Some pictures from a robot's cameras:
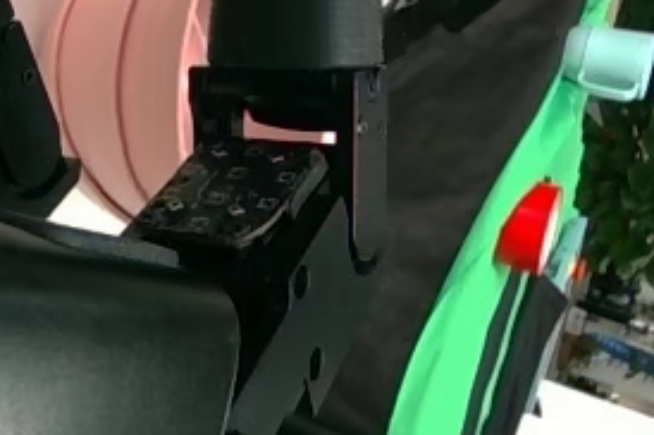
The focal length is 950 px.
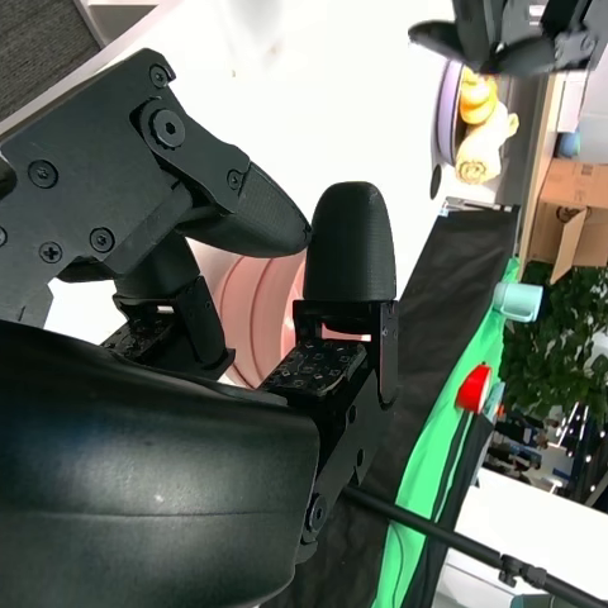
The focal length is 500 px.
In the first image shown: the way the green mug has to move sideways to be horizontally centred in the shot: left.
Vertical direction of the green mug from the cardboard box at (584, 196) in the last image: down
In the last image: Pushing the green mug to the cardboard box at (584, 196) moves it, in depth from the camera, farther
